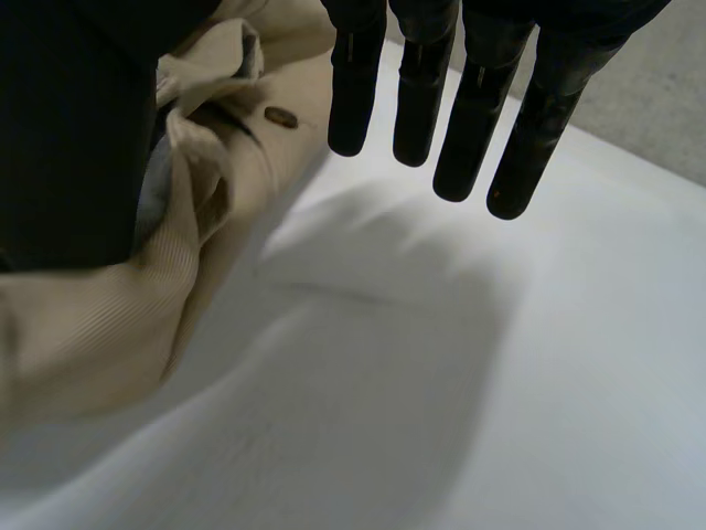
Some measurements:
<question>The spot at pixel x=623, y=421 or the spot at pixel x=441, y=445, farther from camera?</question>
<answer>It would be the spot at pixel x=623, y=421.</answer>
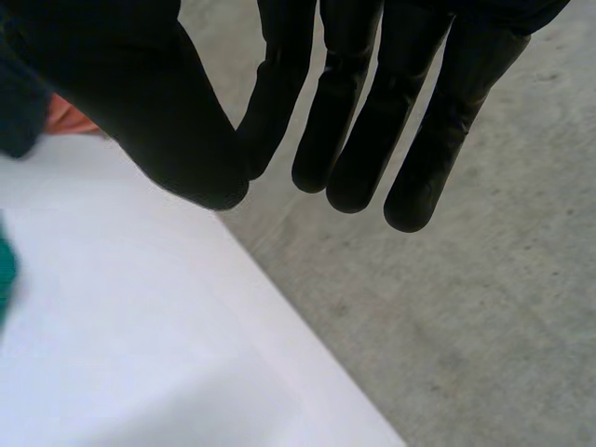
<question>The spot at pixel x=449, y=426 or the spot at pixel x=66, y=245, farther from camera?</question>
<answer>It would be the spot at pixel x=449, y=426.</answer>
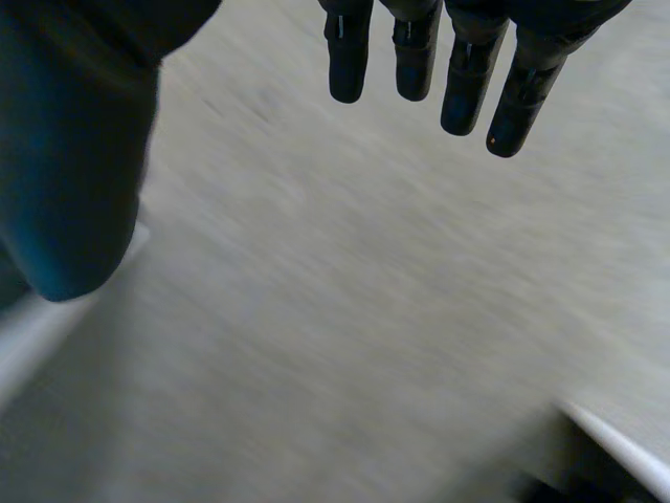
<question>The spot at pixel x=295, y=59 or the spot at pixel x=431, y=237, farther from camera?</question>
<answer>It would be the spot at pixel x=431, y=237.</answer>
